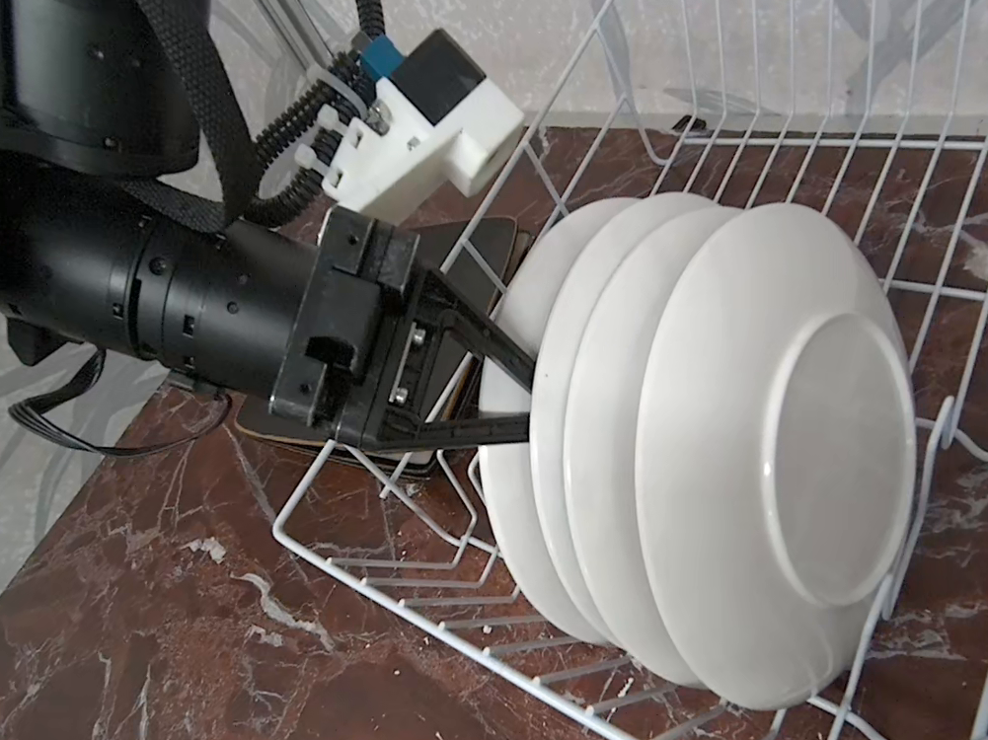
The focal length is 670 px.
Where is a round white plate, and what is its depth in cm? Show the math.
Location: (777, 466)
Edge pixels: (775, 205), (775, 707)
Size in the image = 707 − 205 = 502 px
Physical size ≈ 19.0 cm
Depth = focal length × physical size / size in the image = 670 × 19.0 / 502 = 25.4 cm
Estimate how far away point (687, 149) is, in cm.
55.3
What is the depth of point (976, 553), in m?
0.328
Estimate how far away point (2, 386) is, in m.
0.649
